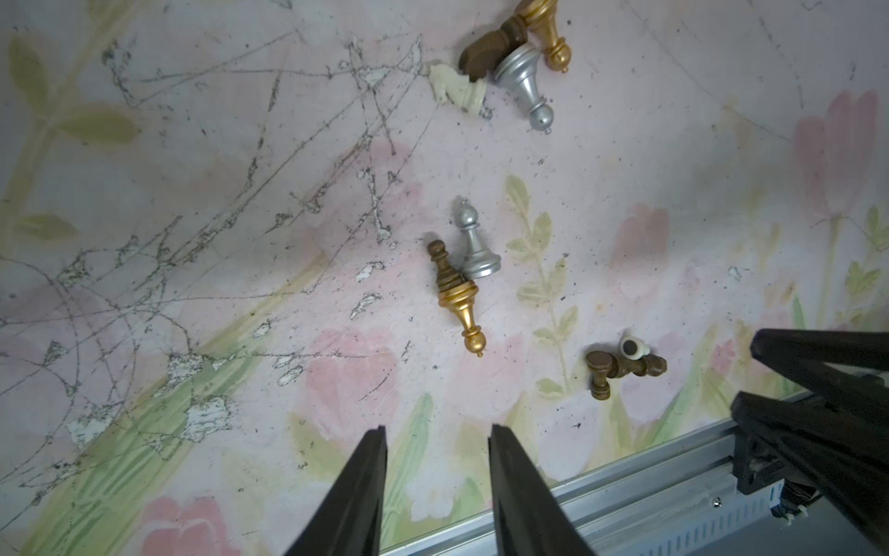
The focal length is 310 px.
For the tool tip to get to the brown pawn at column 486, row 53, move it 2 centimetres right, 11 centimetres up and 13 centimetres forward.
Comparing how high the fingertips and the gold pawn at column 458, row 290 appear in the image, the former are lower.
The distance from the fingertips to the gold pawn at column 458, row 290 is 9 centimetres.
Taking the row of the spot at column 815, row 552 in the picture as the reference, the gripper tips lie above it.
